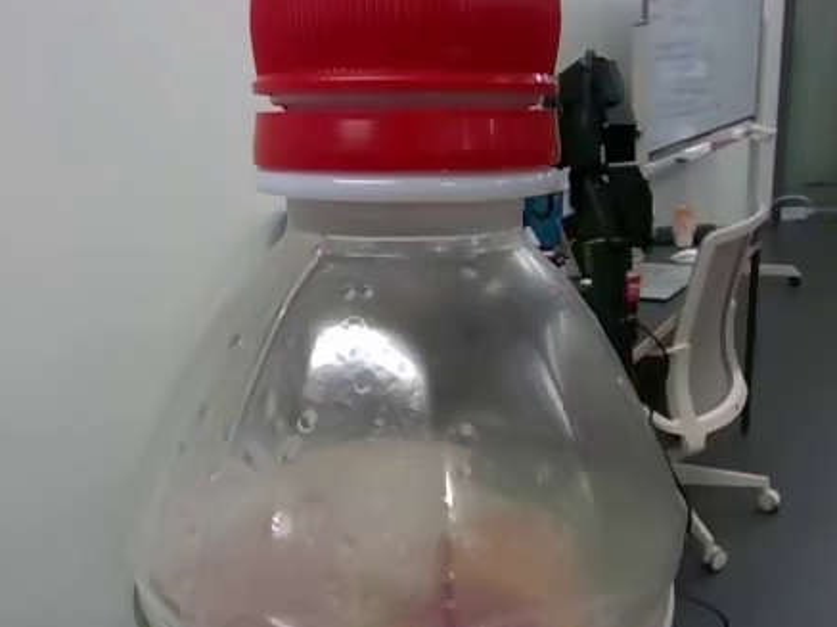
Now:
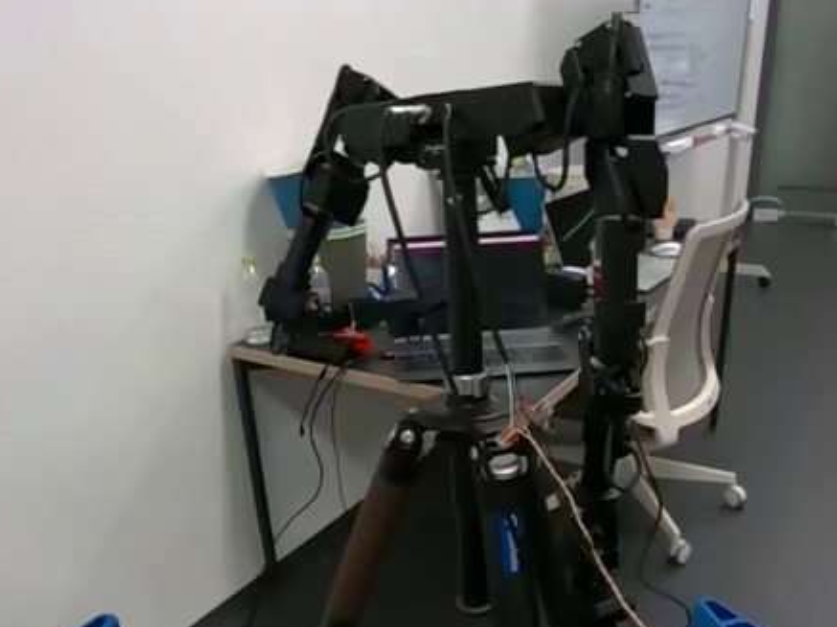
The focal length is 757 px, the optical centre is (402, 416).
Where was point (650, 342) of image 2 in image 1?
[671, 350]
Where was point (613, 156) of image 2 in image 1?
[596, 183]
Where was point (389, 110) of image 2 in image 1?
moved
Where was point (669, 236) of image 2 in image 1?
[689, 243]
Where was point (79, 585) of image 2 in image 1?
[122, 612]
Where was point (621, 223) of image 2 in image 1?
[606, 245]
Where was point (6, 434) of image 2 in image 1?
[48, 469]
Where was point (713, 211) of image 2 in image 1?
[736, 214]
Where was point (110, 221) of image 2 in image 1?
[138, 261]
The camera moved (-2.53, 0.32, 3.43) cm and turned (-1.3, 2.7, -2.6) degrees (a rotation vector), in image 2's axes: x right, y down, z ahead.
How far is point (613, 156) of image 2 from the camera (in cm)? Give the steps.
Match in image 1: (596, 183)
Lens distortion: small
Without the rotation = (596, 183) rotated by (1.3, -2.7, 2.6) degrees = (570, 175)
Shift in x = 570 − 613 = -43 px
Pixels from centre = 570 − 402 = 168 px
Depth = (focal length × move right − pixels from centre × move ahead) ÷ shift = (757 × (-2.53) − 168 × 3.43) ÷ (-43) = (-1915.21 − 576.24) ÷ (-43) = -2491.45 ÷ (-43) = 57.9 cm
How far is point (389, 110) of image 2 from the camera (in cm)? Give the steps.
Match in image 1: it moved, so can't triangulate
Estimated depth ≈ 64.5 cm
